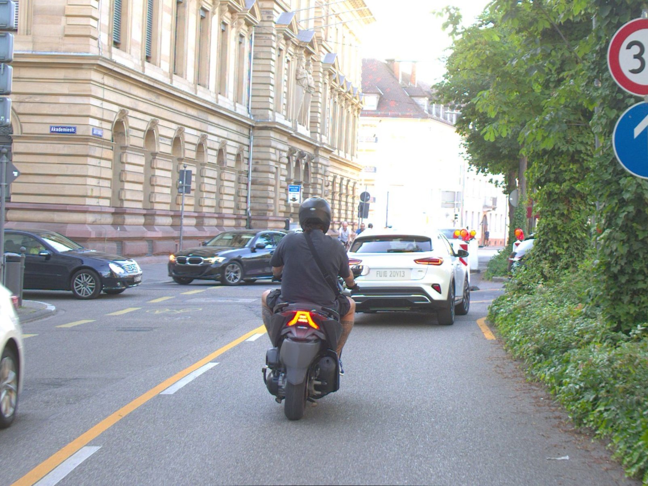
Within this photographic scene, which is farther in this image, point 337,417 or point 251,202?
point 251,202

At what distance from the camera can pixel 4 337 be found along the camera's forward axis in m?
9.93

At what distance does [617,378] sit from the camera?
9.39m

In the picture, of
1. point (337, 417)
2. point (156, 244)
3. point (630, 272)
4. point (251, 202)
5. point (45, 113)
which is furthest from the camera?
point (251, 202)

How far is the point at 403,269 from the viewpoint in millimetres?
20277

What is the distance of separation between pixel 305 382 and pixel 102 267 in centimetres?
1857

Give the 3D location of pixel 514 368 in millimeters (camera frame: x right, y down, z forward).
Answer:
(2016, 1325, 14734)

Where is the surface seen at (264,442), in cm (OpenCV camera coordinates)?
(-41, 137, 958)

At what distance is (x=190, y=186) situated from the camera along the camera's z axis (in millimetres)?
47864

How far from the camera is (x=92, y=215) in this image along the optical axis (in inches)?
1472

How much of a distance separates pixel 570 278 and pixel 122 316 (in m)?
7.73

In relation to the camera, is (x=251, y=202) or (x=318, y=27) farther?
(x=318, y=27)

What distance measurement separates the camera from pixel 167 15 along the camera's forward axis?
44.3 m

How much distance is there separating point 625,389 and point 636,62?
260 centimetres

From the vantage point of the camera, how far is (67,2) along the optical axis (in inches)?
1480

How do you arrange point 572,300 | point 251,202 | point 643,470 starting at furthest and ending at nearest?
point 251,202 > point 572,300 > point 643,470

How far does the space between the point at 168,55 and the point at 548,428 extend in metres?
35.4

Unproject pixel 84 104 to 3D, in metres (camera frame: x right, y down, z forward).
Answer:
(-6.47, -3.71, 37.39)

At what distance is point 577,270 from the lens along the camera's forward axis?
20.4 m

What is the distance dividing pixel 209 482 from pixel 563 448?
2.69 m

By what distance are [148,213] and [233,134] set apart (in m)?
12.0

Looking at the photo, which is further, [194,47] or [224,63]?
[224,63]

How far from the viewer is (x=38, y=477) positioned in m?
8.22
